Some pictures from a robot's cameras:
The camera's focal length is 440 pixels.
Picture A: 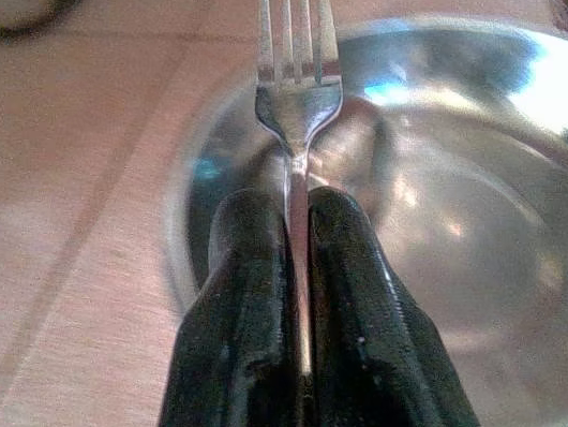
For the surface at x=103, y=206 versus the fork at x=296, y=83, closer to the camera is the fork at x=296, y=83.
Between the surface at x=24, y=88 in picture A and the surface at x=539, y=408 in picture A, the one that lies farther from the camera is the surface at x=24, y=88 in picture A.
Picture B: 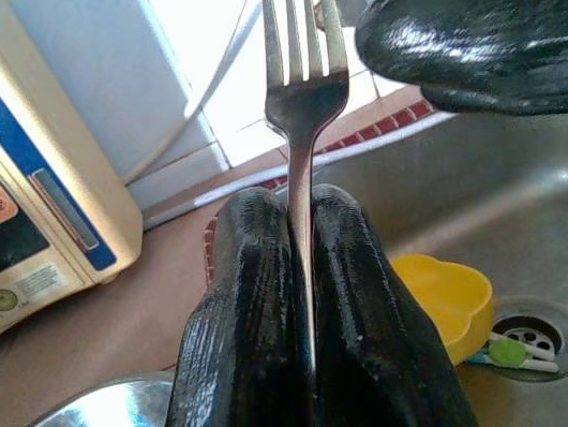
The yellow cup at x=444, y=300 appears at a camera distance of 380 millimeters.
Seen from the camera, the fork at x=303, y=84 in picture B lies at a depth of 113 millimeters.
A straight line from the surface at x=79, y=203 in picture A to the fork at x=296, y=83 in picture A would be 104 millimeters long.
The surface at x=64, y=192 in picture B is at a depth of 299 millimeters.
